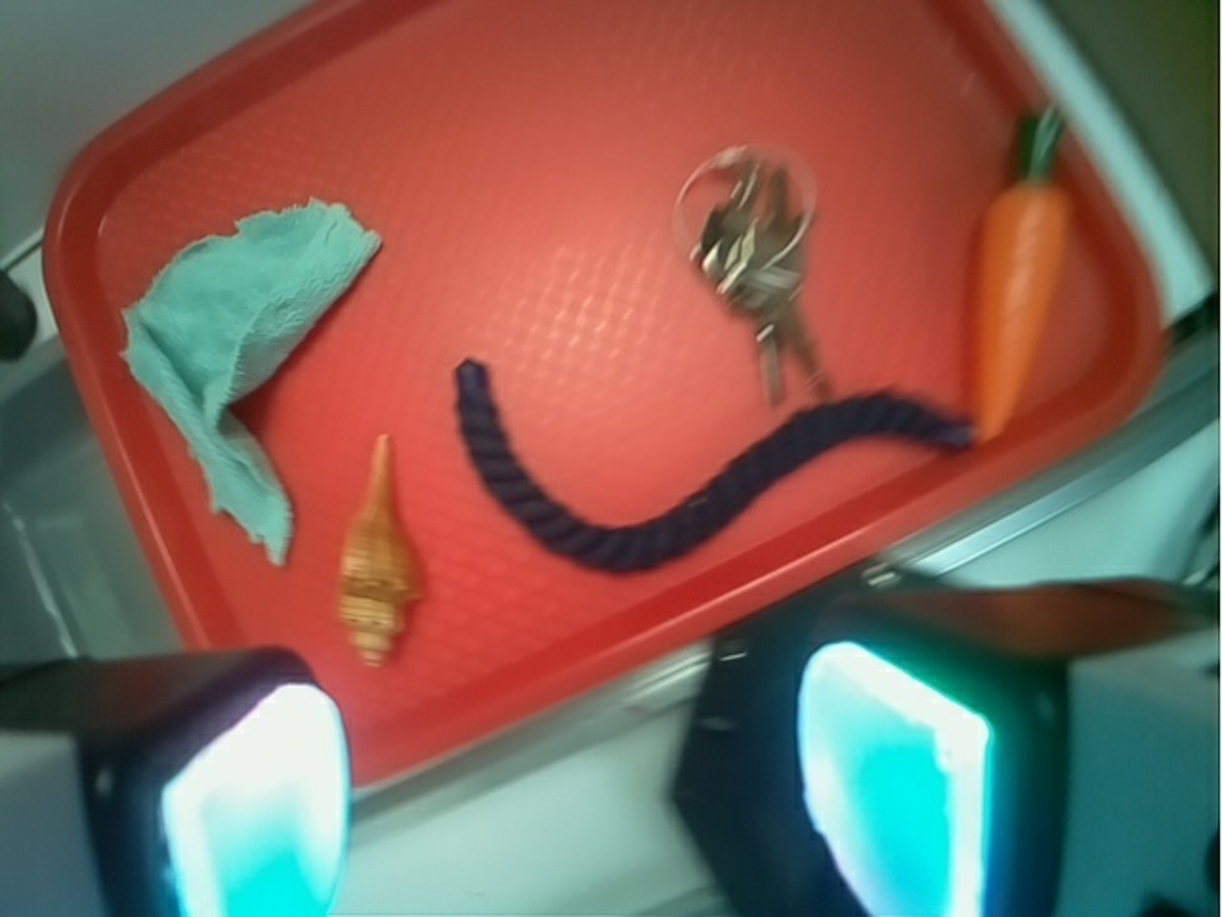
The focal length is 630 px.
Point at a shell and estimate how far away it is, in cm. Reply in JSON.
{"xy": [379, 581], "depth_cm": 22.4}
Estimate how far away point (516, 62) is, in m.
0.26
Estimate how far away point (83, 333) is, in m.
0.26
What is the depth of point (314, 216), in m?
0.26
